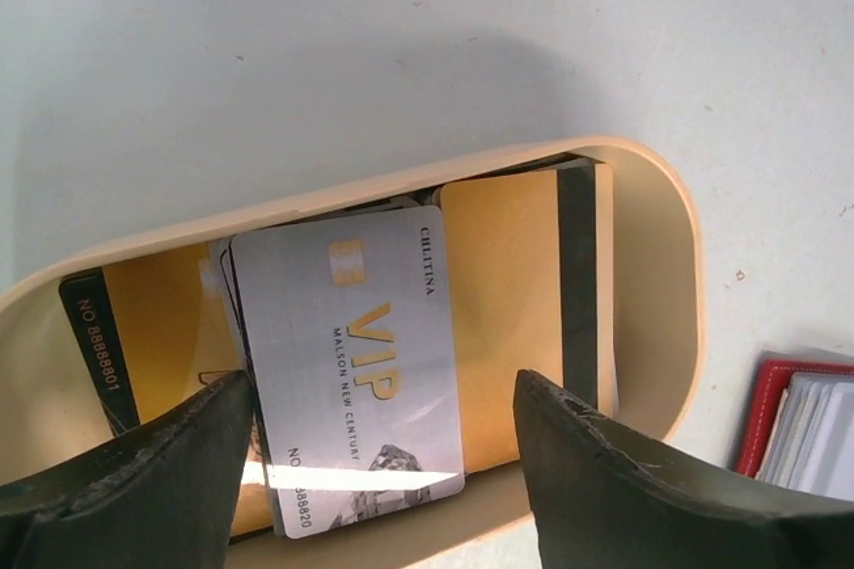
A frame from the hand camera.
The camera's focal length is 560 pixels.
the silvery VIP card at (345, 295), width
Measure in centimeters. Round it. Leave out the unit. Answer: 5
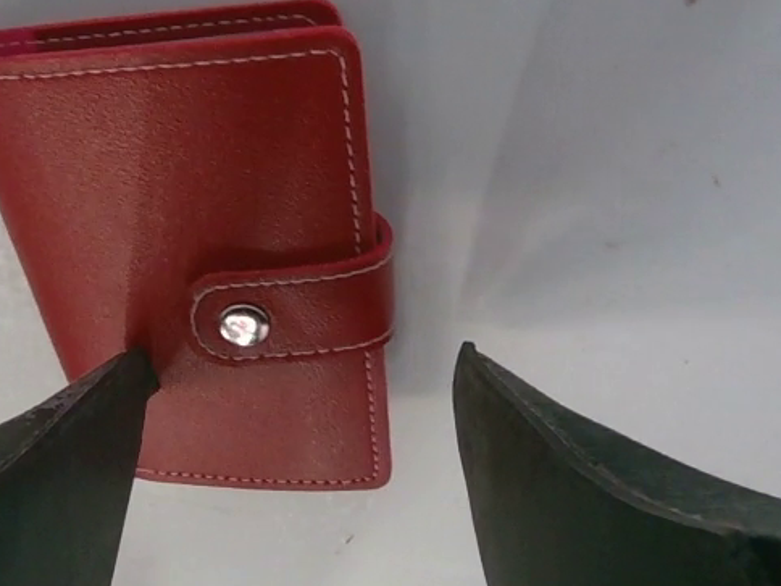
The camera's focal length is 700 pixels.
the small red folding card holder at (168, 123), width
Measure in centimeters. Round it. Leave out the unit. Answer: 8
